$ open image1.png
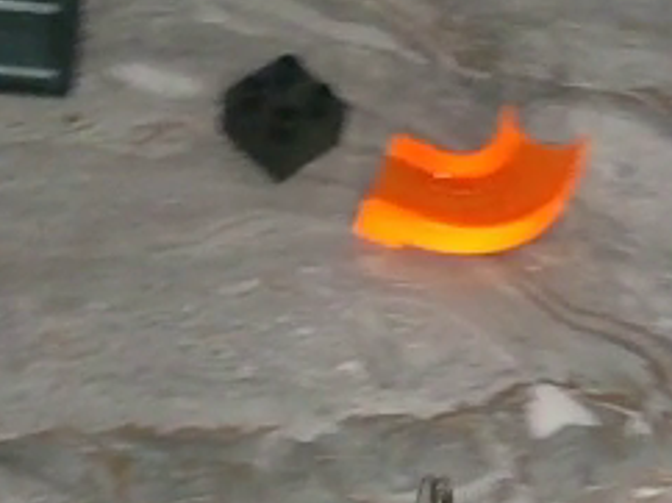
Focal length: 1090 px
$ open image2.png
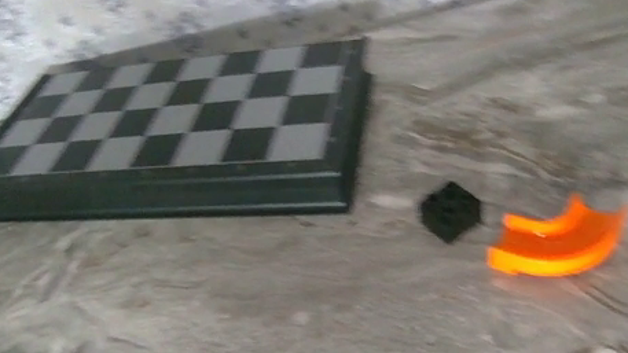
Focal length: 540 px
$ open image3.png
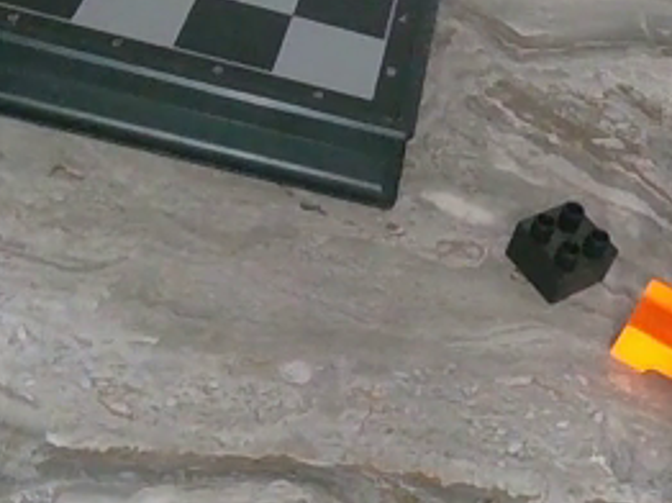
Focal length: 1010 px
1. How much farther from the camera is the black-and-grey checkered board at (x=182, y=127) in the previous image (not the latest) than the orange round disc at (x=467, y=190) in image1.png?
8.6cm.
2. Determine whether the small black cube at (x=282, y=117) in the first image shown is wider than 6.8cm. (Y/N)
N.
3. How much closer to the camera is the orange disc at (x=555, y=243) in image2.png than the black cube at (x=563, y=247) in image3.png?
7.4cm.
